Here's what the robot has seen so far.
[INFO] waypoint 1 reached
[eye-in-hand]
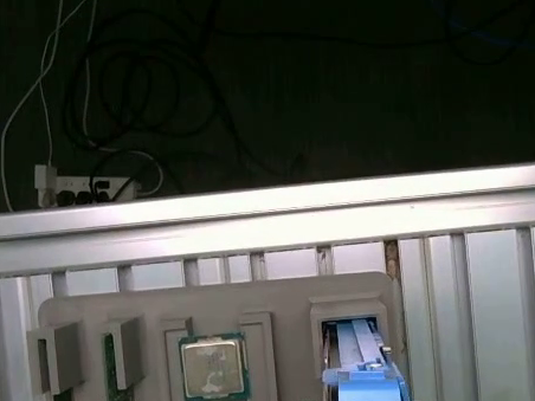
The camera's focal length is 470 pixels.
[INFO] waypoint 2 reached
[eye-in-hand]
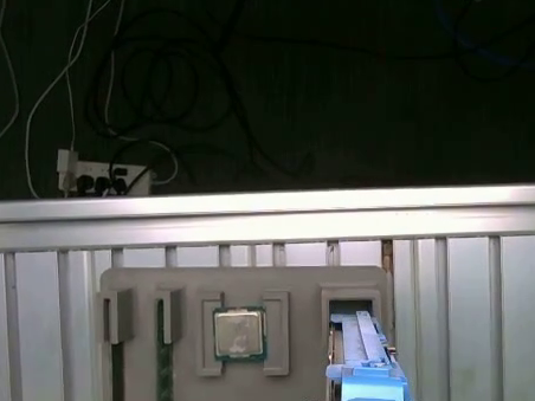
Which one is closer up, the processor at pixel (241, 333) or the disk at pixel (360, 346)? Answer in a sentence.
Of the disk at pixel (360, 346) and the processor at pixel (241, 333), the one nearer the lens is the disk.
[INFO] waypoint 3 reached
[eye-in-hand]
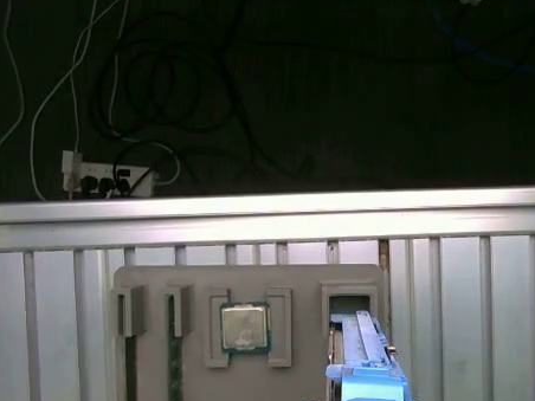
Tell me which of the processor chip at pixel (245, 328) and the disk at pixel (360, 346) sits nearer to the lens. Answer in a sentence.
When the processor chip at pixel (245, 328) and the disk at pixel (360, 346) are compared by distance to the camera, the closer is the disk.
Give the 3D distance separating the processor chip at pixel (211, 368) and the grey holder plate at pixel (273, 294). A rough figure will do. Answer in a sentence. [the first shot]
The distance from the processor chip at pixel (211, 368) to the grey holder plate at pixel (273, 294) is 2 in.
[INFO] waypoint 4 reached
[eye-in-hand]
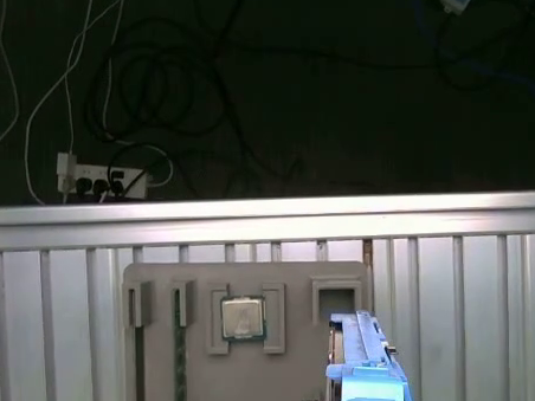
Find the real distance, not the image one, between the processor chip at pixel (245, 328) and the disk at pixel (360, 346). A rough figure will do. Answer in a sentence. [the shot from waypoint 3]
In the real scene, the processor chip at pixel (245, 328) and the disk at pixel (360, 346) are separated by 7 in, point to point.
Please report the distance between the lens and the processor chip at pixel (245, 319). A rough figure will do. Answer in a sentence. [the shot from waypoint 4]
The distance from the camera to the processor chip at pixel (245, 319) is 15 in.
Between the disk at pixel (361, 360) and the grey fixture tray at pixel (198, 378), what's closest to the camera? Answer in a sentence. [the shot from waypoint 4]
Of the disk at pixel (361, 360) and the grey fixture tray at pixel (198, 378), the lower depth value goes to the disk.
